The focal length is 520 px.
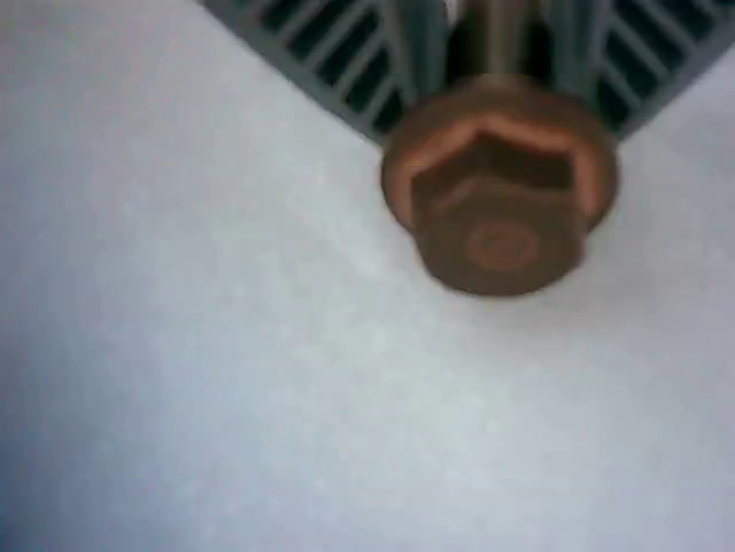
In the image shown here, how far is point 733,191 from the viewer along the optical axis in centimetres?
12.0

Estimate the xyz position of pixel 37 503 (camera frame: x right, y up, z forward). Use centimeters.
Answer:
(-11.7, -8.0, 18.3)

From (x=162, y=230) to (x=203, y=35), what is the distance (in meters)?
0.046

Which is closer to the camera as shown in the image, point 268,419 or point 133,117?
point 133,117

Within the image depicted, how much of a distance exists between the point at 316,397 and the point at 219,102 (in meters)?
0.088

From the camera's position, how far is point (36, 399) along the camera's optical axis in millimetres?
155

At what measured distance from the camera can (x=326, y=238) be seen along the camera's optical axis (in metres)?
0.127

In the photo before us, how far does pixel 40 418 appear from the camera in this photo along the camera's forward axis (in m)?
0.160

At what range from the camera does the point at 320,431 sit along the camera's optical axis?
16.5cm

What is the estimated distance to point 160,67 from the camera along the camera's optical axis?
105 mm

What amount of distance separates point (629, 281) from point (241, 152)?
0.333ft

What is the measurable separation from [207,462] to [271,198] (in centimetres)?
10.0

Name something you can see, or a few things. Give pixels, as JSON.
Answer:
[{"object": "bolt", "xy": [500, 194]}]

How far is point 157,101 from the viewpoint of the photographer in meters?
0.109

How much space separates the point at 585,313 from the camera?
0.459 ft

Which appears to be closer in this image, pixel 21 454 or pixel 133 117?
pixel 133 117

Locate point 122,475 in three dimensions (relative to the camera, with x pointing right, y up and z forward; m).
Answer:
(-0.082, -0.067, 0.175)
